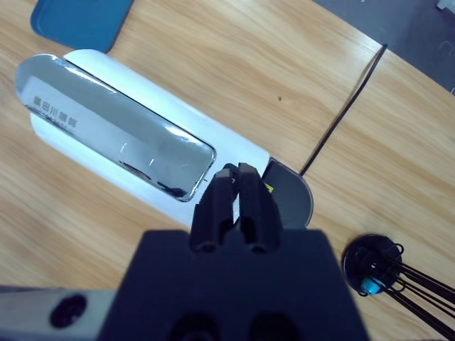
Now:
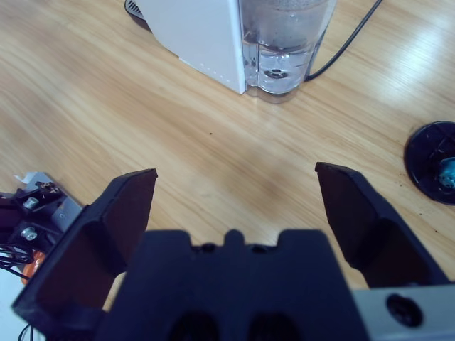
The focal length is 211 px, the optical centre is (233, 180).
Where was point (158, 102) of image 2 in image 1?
[150, 222]
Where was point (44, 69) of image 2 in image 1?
[27, 186]
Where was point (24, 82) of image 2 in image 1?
[9, 198]
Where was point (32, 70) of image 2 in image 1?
[13, 186]
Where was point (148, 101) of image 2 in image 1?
[141, 222]
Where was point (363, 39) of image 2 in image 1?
[319, 162]
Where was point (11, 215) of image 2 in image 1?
out of view
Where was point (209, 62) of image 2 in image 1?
hidden
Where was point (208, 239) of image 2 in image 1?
hidden
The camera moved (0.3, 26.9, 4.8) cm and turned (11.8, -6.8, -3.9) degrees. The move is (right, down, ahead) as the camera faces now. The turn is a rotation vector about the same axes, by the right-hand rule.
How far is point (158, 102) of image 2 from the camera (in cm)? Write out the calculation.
Same point in image 1: (150, 222)
Lens distortion: small
Without the rotation = (150, 222) rotated by (-11.8, 6.8, 3.9) degrees = (170, 262)
Parallax in y = 262 - 102 = 160 px
Pixels from centre = 262 - 180 = 82 px
Depth = (focal length · move down - pixels from centre · move ahead) / parallax = (211 · 26.9 - 82 · 4.8) / 160 = (5675.9 - 393.6) / 160 = 5282.3 / 160 = 33.0 cm
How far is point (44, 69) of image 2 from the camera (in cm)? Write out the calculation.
Same point in image 1: (27, 186)
Lens distortion: too large to triangulate
Depth by eye ≈ 36.9 cm
